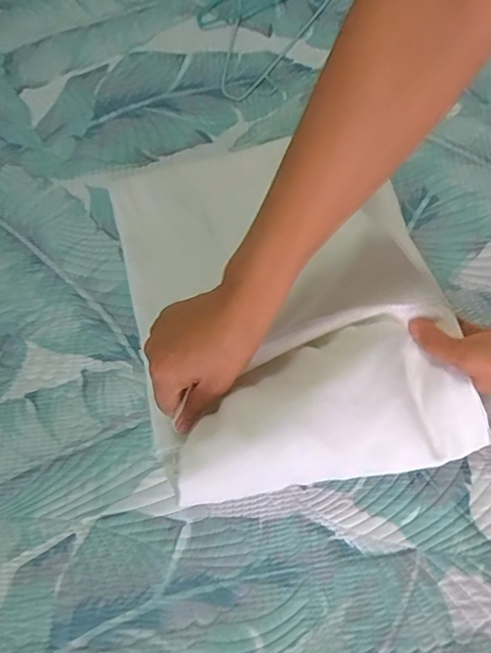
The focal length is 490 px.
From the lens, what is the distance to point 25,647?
402mm

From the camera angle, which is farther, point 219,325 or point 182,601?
point 182,601

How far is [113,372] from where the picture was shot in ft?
1.597

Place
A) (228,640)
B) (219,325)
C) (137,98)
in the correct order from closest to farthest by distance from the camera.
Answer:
(219,325) → (228,640) → (137,98)

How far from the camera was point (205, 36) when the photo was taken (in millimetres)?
649

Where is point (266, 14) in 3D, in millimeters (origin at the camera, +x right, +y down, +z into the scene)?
(27, -408, 659)

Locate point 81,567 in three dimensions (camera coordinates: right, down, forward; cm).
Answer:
(-14.4, 21.2, 42.4)

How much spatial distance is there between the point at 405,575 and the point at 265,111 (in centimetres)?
52.1

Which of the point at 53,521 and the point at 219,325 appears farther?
the point at 53,521

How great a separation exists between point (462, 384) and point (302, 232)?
6.72 inches

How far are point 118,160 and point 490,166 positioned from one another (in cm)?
43.5

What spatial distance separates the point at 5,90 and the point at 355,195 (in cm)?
52.7

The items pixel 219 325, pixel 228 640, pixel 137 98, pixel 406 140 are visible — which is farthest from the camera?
pixel 137 98

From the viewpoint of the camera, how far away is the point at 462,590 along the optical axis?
1.363 feet

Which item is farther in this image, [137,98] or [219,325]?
[137,98]

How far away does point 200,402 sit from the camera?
376mm

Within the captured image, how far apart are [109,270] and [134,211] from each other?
0.068 m

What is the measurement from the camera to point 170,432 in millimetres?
419

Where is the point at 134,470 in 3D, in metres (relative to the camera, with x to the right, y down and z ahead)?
(-0.104, 0.134, 0.453)

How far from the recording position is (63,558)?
427mm

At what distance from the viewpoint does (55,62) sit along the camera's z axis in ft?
2.072

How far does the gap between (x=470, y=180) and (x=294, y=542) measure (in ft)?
1.455

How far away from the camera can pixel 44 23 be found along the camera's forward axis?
0.660 m
